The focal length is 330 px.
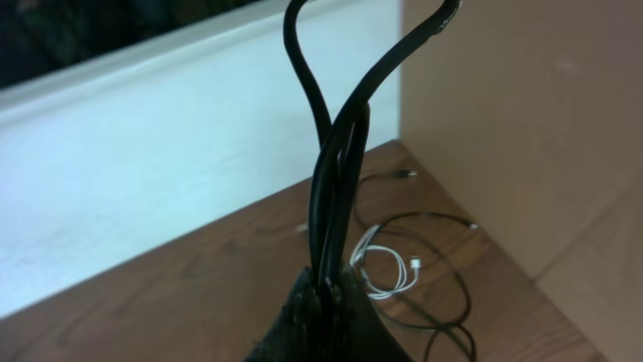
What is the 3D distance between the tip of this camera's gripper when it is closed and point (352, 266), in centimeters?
53.0

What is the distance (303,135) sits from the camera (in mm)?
668

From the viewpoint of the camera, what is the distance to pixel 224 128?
22.56 inches

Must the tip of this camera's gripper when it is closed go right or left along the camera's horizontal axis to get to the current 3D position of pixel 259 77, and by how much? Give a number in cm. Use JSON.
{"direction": "left", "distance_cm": 9.7}

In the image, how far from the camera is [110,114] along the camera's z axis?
471 millimetres

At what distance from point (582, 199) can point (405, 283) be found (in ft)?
0.98

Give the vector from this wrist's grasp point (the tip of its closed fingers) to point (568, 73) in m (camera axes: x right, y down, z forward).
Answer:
(0.277, -0.152, 0.263)

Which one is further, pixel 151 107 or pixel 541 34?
pixel 151 107

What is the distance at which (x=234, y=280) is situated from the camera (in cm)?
63.2

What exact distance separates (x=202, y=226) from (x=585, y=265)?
68.3cm

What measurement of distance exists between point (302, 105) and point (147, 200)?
1.114 feet

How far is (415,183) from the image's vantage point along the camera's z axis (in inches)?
28.36

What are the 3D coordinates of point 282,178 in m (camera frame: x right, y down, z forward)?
(-0.079, -0.003, 0.727)

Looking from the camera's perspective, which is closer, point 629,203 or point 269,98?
point 629,203

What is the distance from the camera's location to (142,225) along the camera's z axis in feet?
2.08

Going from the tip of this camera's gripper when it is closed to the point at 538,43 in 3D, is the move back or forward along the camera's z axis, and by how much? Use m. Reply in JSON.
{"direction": "forward", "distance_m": 0.275}

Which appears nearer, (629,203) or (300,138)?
(629,203)

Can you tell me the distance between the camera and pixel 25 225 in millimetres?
524

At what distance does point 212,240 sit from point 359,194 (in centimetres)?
33.2

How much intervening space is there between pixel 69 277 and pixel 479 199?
810mm

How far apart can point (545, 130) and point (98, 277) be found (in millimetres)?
837

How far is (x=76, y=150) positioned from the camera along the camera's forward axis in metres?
0.48

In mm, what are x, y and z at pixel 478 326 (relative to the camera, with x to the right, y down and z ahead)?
(261, 239, 527)

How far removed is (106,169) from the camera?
526mm

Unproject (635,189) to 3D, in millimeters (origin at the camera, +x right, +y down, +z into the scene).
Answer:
(339, 11, 346)

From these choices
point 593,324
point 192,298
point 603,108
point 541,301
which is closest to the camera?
point 603,108

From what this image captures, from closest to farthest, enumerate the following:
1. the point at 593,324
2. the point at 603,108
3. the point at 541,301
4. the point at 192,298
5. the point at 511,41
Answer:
1. the point at 603,108
2. the point at 511,41
3. the point at 593,324
4. the point at 541,301
5. the point at 192,298
